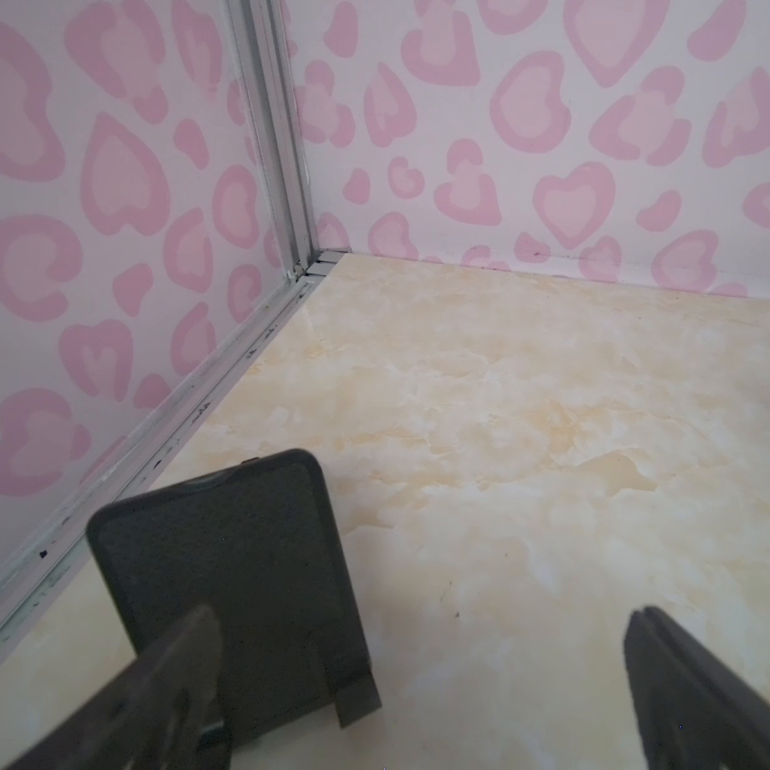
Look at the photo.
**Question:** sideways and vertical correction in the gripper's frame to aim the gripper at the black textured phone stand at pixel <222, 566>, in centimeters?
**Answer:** 6.2 cm left / 2.2 cm down.

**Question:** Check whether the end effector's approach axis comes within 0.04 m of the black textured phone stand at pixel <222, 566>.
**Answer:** no

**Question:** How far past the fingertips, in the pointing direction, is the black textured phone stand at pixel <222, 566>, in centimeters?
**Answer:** Roughly 3.8 cm.

